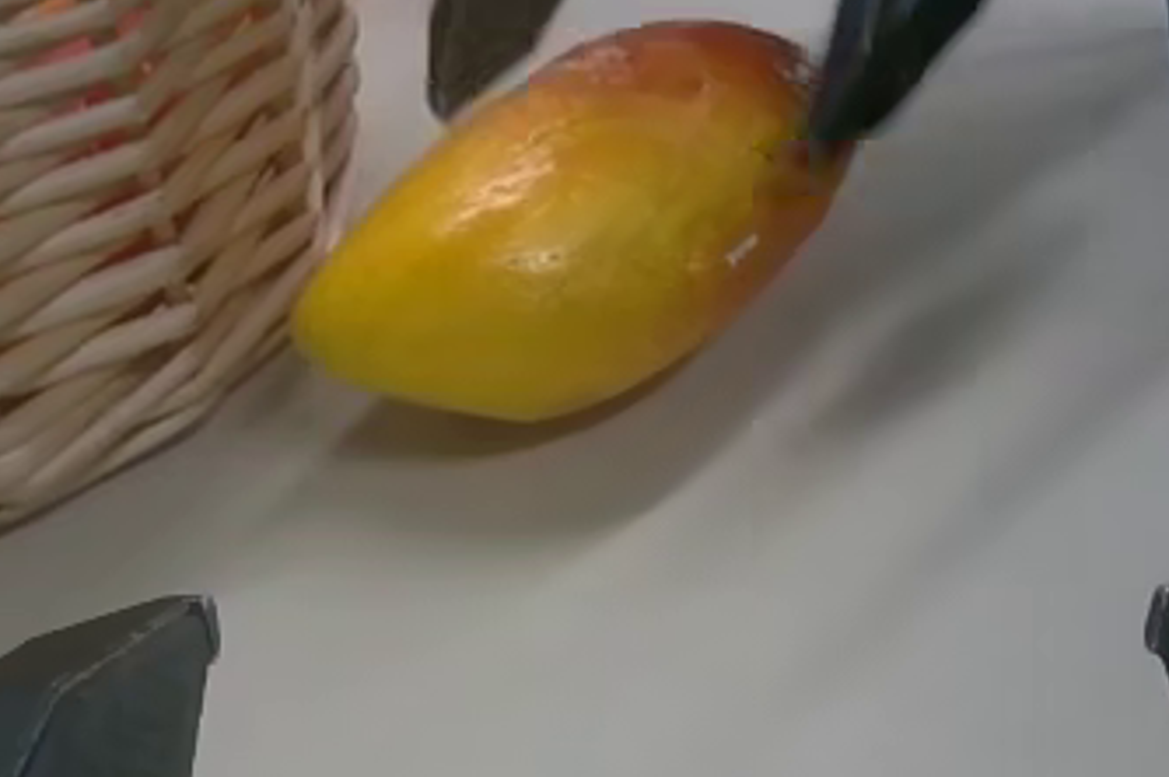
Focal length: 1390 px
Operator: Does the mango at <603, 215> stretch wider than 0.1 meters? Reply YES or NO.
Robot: NO
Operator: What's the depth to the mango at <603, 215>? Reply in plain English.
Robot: In this image, the depth of the mango at <603, 215> is roughly 0.218 meters.
